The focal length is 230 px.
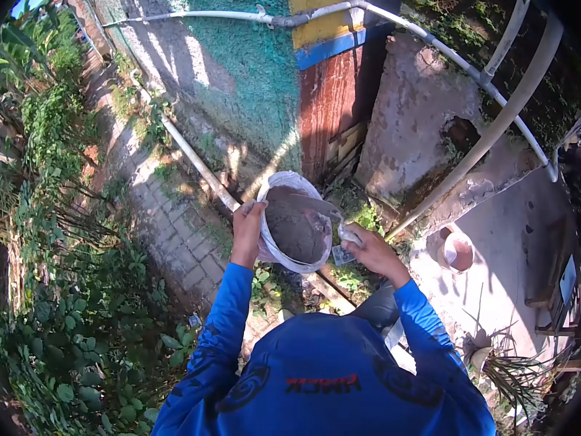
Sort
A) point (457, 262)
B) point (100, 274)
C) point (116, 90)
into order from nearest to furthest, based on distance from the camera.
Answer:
point (100, 274), point (457, 262), point (116, 90)

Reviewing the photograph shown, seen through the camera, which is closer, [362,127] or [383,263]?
[383,263]

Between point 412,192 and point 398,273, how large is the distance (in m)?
0.702

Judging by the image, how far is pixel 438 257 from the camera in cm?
115.6

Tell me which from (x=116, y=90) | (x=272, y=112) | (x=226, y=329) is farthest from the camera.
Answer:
(x=116, y=90)

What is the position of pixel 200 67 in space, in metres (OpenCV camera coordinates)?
(-0.472, -0.811, 0.930)

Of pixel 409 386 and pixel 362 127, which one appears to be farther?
pixel 362 127

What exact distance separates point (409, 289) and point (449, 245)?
1041 millimetres

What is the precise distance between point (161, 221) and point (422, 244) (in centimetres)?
191.1

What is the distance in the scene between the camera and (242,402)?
7.85 inches

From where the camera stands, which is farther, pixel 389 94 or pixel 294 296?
pixel 294 296

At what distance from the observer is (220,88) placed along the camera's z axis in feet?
3.140

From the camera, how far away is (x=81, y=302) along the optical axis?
46.7cm

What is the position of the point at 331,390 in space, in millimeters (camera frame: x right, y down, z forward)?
(54, 213, 214)

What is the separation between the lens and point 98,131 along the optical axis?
2204 mm

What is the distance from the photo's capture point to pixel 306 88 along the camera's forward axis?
58.8cm

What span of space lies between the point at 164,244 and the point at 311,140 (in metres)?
1.357

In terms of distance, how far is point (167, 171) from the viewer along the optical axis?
1784 mm

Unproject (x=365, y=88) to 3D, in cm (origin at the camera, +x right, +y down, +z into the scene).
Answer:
(33.4, -56.3, 82.4)

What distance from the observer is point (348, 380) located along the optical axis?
0.769 ft

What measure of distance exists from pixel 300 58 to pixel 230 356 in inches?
26.91

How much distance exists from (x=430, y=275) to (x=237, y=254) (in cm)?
121.7

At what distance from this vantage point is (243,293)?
40.3cm
